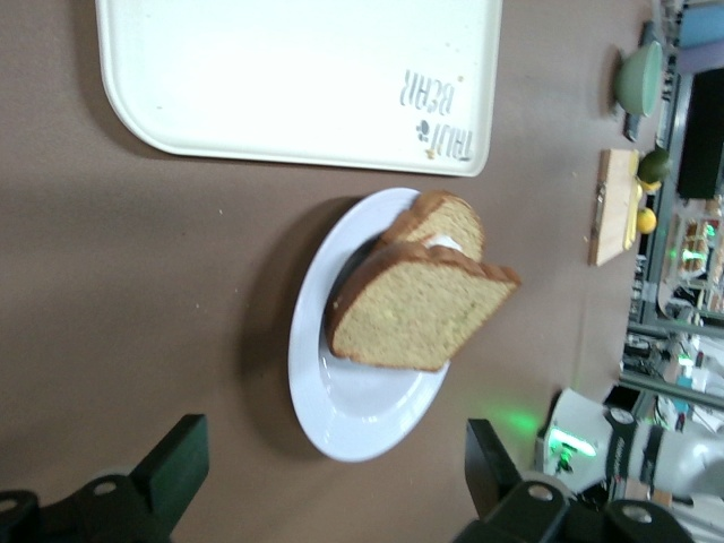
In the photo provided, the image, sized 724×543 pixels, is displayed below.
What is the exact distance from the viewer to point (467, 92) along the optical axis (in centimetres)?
44.1

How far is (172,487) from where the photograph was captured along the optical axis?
12.4cm

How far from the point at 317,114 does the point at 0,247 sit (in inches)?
7.66

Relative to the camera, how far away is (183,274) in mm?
247

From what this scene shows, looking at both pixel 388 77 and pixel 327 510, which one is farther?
pixel 327 510

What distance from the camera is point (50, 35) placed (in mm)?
186

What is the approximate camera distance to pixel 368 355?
334 millimetres

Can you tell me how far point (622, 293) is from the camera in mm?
1242

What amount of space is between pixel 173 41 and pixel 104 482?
20.7 centimetres

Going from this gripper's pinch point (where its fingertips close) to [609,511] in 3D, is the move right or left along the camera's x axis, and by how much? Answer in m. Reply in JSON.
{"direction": "right", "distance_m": 0.065}

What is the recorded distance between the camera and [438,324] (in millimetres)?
344

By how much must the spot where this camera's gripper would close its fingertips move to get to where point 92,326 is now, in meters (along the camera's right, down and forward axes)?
(-0.125, -0.038, 0.051)

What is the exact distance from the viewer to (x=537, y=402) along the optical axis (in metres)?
0.79

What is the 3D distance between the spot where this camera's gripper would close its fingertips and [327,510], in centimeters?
25.6

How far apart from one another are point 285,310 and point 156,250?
0.10 metres

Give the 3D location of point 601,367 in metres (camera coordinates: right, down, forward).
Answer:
(0.636, 0.245, 1.175)

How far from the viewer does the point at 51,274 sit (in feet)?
0.65

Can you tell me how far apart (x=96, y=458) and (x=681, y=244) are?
2.32 m

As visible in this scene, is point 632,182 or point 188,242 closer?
point 188,242

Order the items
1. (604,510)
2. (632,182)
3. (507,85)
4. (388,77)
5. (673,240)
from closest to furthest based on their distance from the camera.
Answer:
1. (604,510)
2. (388,77)
3. (507,85)
4. (632,182)
5. (673,240)

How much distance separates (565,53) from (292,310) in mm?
586

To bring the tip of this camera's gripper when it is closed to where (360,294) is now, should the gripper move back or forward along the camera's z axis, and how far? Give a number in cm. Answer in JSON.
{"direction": "forward", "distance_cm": 12.4}

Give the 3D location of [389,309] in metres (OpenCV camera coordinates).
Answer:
(0.017, 0.023, 0.309)

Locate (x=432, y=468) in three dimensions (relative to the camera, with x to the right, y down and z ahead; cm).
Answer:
(7.9, 22.7, 51.5)

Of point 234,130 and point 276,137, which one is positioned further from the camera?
point 276,137

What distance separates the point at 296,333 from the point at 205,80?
15.4 centimetres

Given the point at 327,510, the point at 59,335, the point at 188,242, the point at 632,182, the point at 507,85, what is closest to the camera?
the point at 59,335
